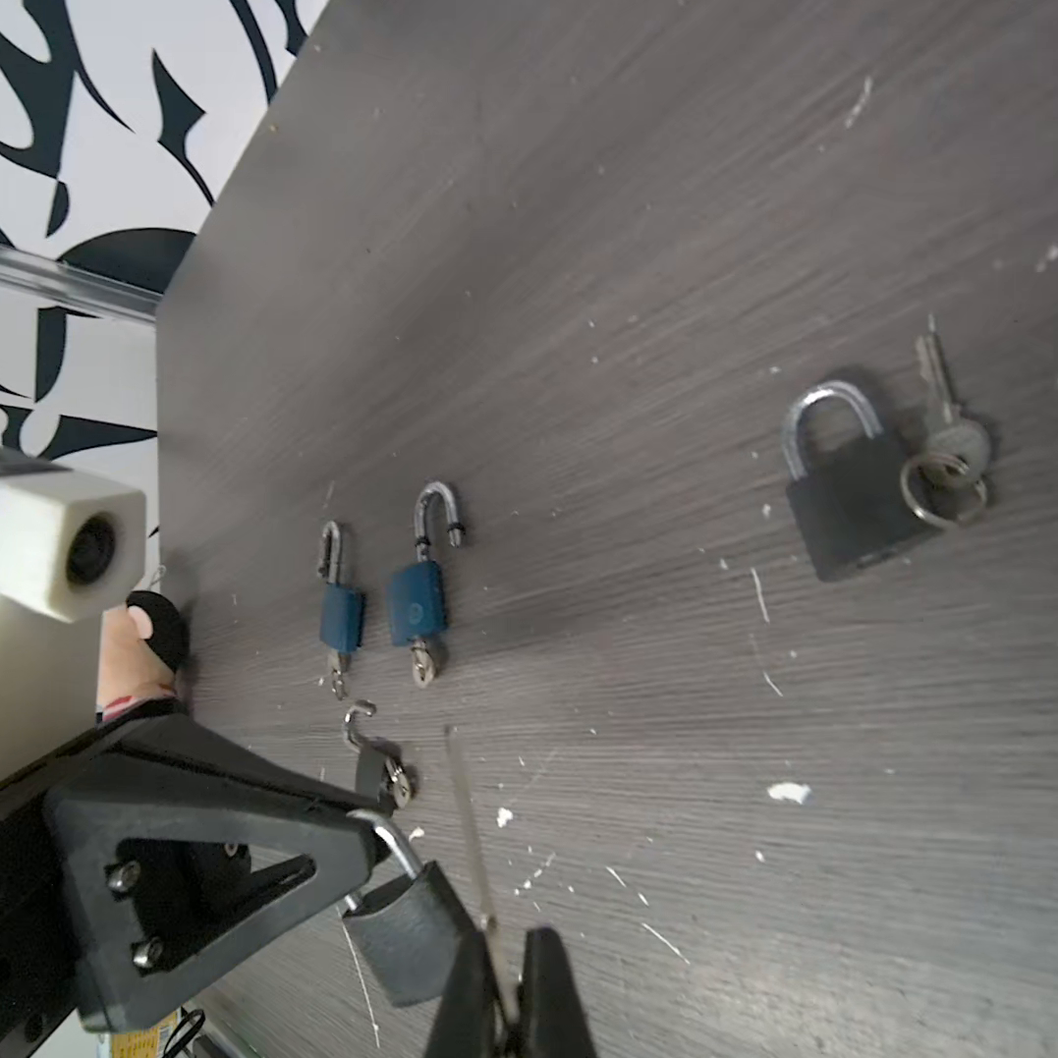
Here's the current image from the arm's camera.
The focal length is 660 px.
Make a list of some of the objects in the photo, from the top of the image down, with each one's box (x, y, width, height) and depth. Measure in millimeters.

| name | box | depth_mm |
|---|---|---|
| silver key | [916, 332, 77, 158] | 170 |
| blue padlock | [385, 480, 81, 208] | 336 |
| blue padlock | [317, 521, 48, 178] | 397 |

